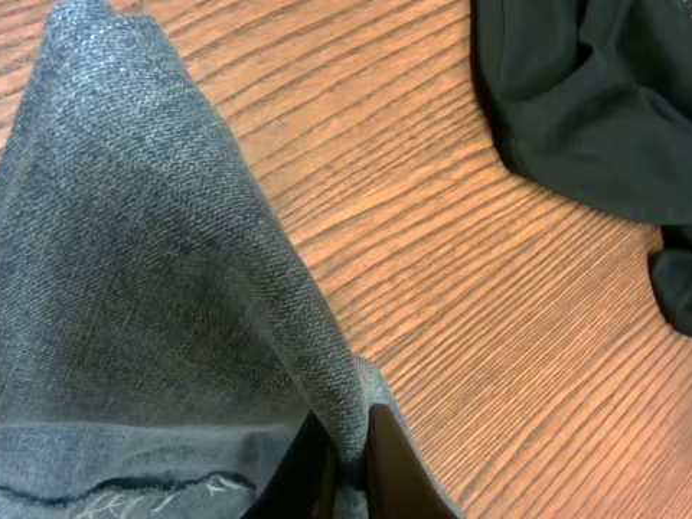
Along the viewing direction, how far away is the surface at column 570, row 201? 29.2 cm.
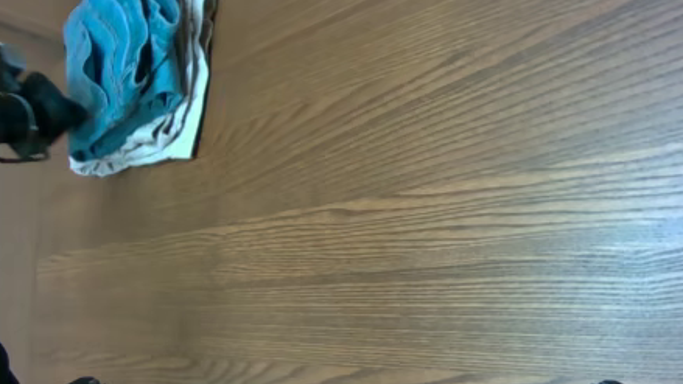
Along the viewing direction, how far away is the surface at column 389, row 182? 48.7 cm.
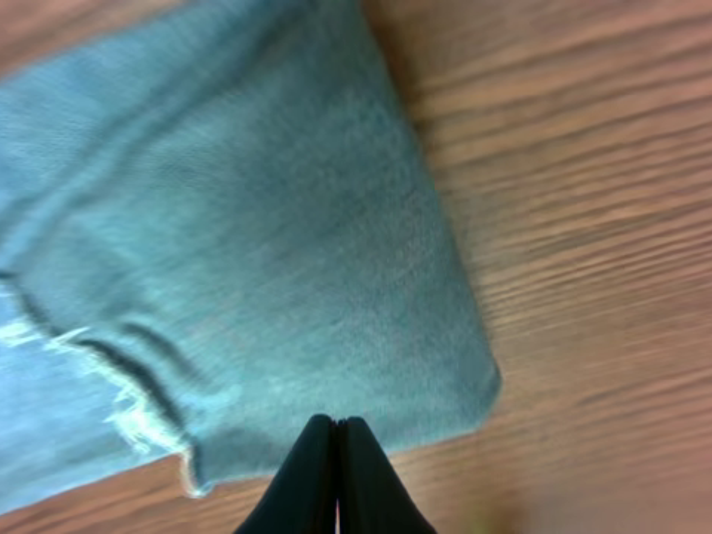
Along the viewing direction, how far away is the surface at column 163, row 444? 24.0 cm.
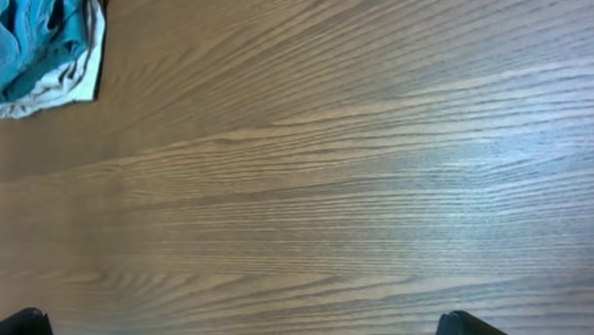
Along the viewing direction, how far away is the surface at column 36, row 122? 70.2 cm.
